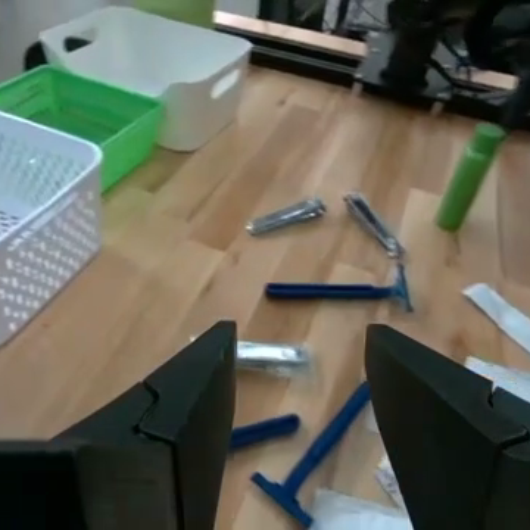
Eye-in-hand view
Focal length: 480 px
- measured fingertip distance to the small green bottle near (479, 155) (centimeters): 35.8
- gap fingertips the silvery foil tube near (302, 212) (centimeters): 33.2
